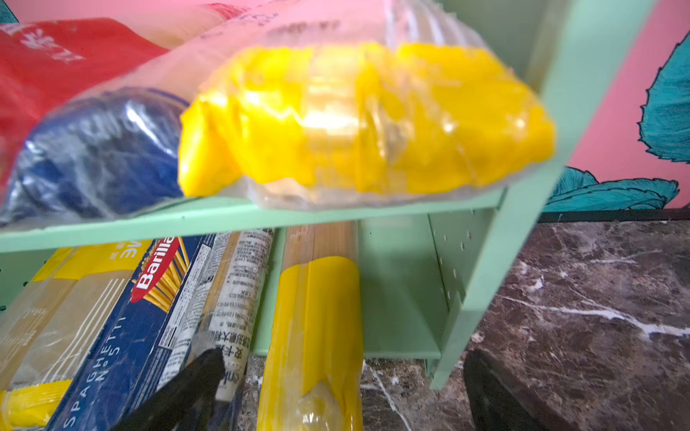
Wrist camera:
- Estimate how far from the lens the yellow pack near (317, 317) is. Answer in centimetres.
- Roughly 17.8cm from the viewpoint.
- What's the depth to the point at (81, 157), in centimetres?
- That's 6.7cm.
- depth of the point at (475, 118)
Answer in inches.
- The camera is 1.8in from the point at (475, 118).
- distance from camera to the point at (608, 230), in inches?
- Its depth is about 13.4in.
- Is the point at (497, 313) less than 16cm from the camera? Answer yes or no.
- No
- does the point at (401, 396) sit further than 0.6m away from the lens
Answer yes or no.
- No
